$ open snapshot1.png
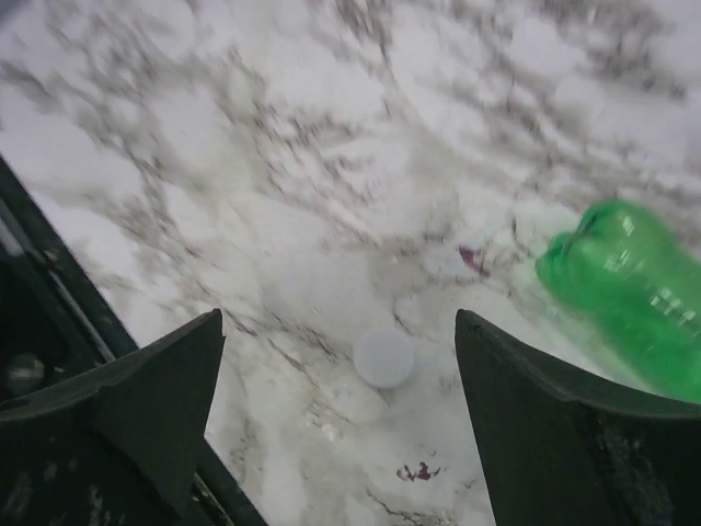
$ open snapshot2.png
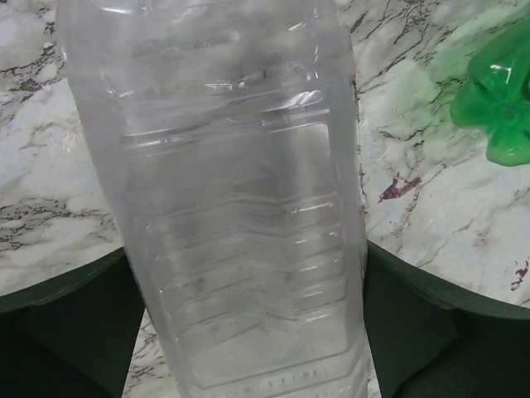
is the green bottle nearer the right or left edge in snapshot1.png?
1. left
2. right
2. right

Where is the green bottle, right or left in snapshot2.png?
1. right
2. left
1. right

